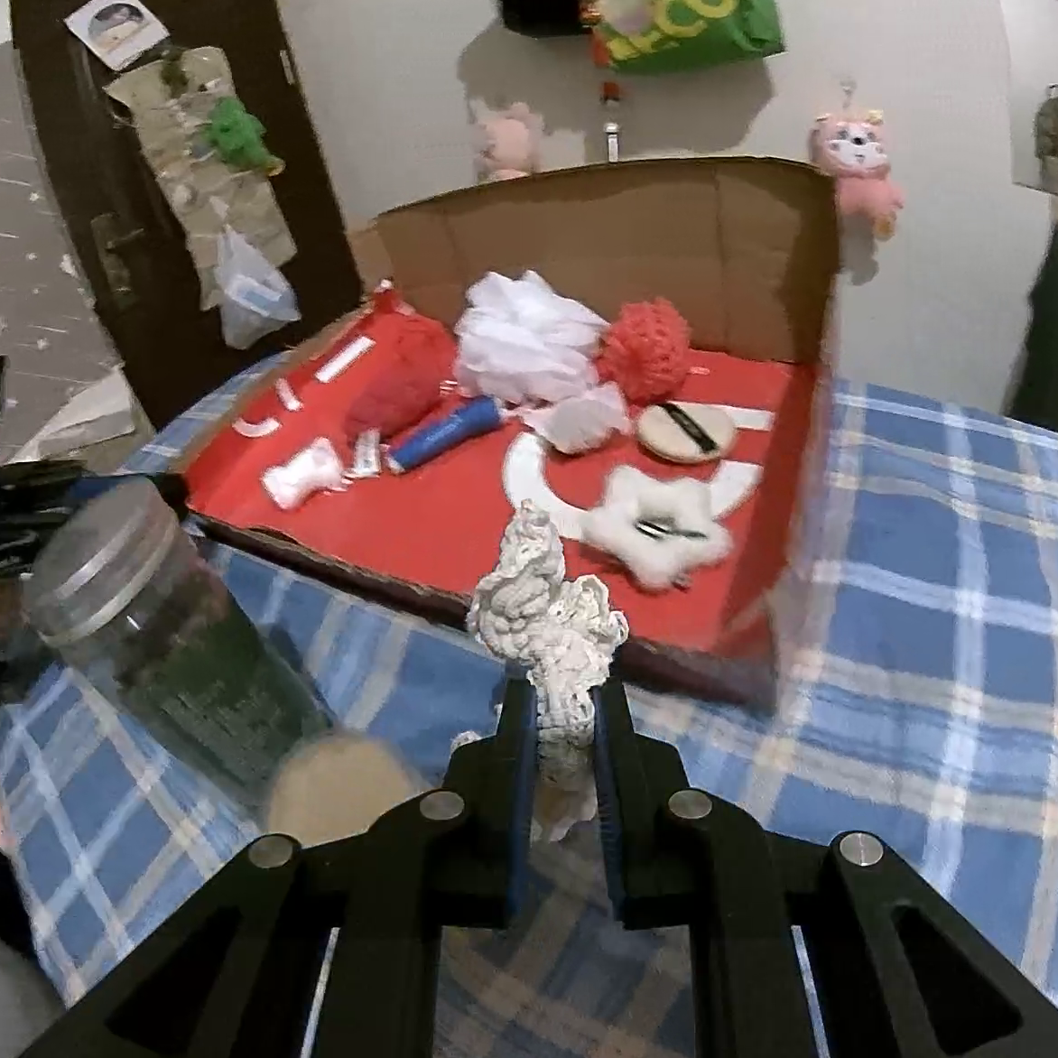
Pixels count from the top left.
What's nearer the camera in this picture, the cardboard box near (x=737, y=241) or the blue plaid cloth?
blue plaid cloth
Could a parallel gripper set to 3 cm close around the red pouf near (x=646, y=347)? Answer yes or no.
no
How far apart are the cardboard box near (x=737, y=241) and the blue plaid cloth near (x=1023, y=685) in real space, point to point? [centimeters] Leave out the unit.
28.9
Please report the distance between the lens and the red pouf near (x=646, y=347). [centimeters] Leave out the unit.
29.4
